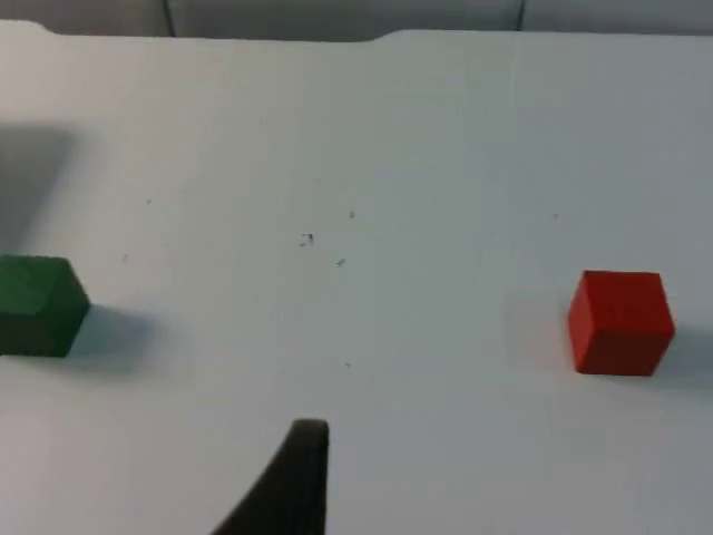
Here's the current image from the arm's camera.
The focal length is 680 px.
Before I do anything, I need to know how wide the red cube at pixel (x=621, y=321) is. In cm, please. 7.1
From the camera, how far is the red cube at pixel (x=621, y=321), in cm? 41.7
